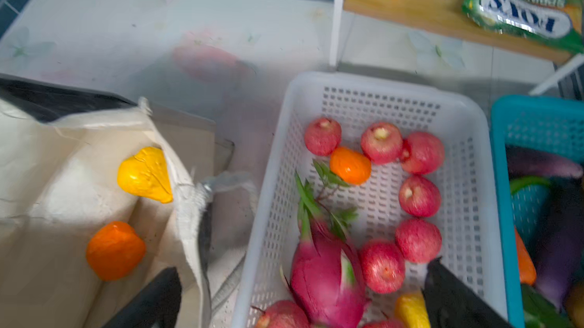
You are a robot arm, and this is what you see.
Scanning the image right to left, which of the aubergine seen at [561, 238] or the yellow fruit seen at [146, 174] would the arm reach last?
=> the yellow fruit
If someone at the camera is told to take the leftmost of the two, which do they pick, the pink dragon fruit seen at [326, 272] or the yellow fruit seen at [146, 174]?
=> the yellow fruit
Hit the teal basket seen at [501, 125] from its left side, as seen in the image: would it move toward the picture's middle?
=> no
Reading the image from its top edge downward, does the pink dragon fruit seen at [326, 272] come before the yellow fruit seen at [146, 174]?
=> no
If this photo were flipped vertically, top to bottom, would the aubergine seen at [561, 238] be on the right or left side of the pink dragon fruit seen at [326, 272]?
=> right
